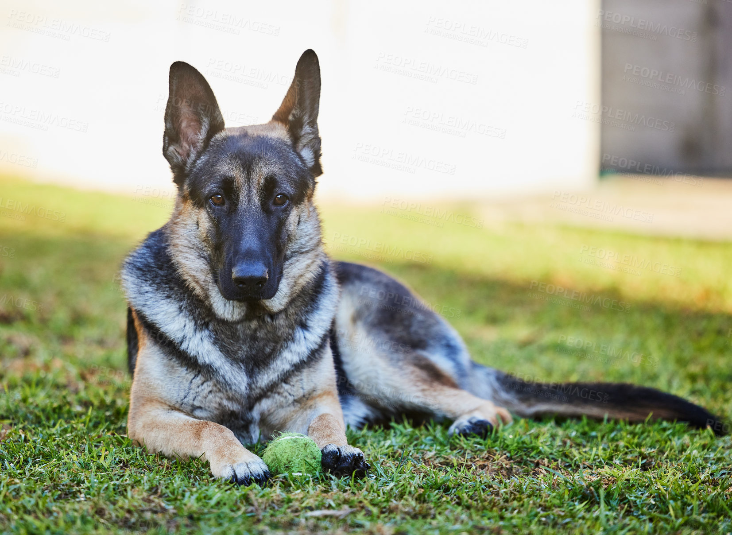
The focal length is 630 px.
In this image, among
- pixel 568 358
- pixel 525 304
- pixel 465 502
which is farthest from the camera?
pixel 525 304

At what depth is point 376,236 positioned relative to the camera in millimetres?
11266

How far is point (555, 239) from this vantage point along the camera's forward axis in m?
10.5

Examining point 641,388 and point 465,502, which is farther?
point 641,388

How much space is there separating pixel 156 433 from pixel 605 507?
2.24 metres

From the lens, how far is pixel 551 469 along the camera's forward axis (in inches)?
136

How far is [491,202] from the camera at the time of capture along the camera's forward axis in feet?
46.5

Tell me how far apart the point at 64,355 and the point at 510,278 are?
5.80 meters

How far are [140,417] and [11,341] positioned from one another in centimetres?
313

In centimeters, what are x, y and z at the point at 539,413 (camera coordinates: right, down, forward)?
(120, 101, 435)

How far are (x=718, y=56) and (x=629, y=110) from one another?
2.49m

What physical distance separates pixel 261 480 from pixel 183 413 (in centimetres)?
73

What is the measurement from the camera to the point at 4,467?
316cm

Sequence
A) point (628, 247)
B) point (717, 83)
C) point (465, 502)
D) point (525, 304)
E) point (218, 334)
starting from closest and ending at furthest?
point (465, 502)
point (218, 334)
point (525, 304)
point (628, 247)
point (717, 83)

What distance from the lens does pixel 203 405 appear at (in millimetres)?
3490

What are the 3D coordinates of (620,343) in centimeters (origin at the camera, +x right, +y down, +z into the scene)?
(262, 79, 647)

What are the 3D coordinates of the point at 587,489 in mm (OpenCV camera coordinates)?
(1078, 1082, 3061)

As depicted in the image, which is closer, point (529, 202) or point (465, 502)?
point (465, 502)

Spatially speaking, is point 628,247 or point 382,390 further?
point 628,247

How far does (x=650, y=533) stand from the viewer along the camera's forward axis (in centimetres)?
267

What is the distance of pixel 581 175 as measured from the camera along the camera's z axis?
14109mm

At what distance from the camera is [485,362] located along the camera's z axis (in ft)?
19.2

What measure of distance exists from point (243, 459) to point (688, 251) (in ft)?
27.1
